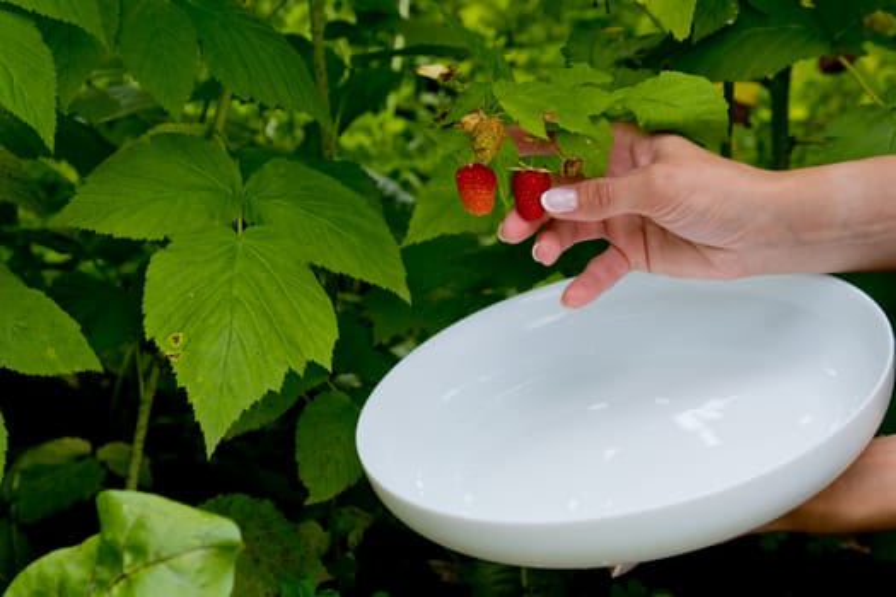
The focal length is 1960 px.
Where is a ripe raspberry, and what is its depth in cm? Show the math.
Location: (477, 188)
Edge pixels: (470, 164), (483, 214)
Span in the image = sqrt((483 - 470)^2 + (214 - 164)^2) = 52 px
True span: about 2.4 cm
Depth = focal length * true span / span in the image = 1960 * 2.4 / 52 = 90.5 cm
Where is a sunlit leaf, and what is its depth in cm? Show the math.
Location: (236, 319)
Edge pixels: (210, 452), (229, 229)
Span in the image = sqrt((229 - 210)^2 + (452 - 229)^2) = 224 px
True span: about 10.1 cm
Depth = focal length * true span / span in the image = 1960 * 10.1 / 224 = 88.4 cm
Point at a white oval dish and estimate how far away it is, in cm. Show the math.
Location: (628, 417)
Edge pixels: (362, 463), (890, 365)
Span in the image = sqrt((890 - 362)^2 + (463 - 365)^2) = 537 px
True span: about 26.0 cm
Depth = focal length * true span / span in the image = 1960 * 26.0 / 537 = 94.9 cm
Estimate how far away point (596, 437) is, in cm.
96.3
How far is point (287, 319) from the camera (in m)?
0.882
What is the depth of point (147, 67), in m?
0.920
